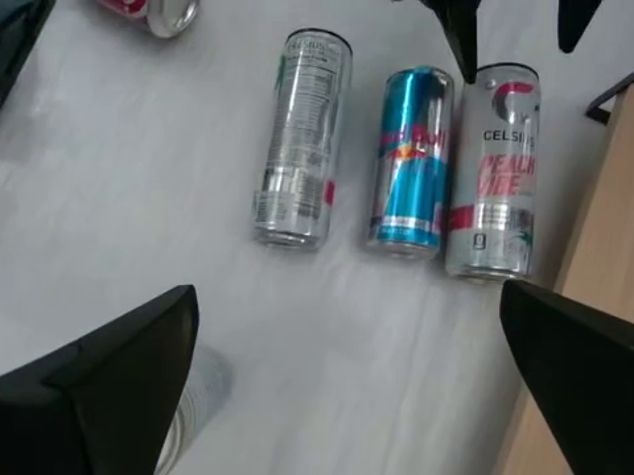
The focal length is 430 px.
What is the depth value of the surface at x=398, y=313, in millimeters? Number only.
331
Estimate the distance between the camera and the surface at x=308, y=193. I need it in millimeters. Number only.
294
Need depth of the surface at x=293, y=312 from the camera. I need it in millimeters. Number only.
328
